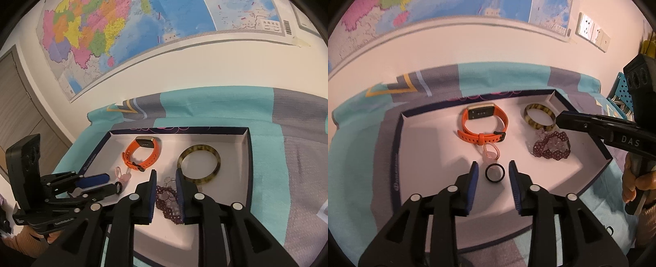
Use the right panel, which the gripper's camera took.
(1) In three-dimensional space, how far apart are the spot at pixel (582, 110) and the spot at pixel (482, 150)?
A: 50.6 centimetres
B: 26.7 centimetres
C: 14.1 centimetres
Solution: B
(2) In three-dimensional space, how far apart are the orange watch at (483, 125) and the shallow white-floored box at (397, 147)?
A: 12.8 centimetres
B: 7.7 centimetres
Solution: A
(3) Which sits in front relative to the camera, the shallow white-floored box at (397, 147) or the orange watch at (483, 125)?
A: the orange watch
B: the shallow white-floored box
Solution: B
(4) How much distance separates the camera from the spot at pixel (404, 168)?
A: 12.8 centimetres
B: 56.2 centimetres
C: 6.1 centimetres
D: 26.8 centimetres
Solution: A
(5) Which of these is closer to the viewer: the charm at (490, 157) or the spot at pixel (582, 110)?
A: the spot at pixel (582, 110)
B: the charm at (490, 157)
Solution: B
